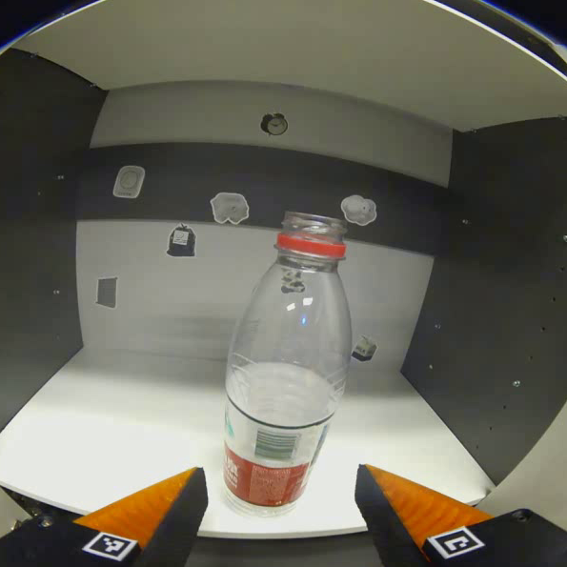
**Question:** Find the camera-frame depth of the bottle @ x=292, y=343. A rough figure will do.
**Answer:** From the lens, the bottle @ x=292, y=343 is about 5 inches away.

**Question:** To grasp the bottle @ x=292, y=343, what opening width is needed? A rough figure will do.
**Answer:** For the bottle @ x=292, y=343, the width is 2 inches.

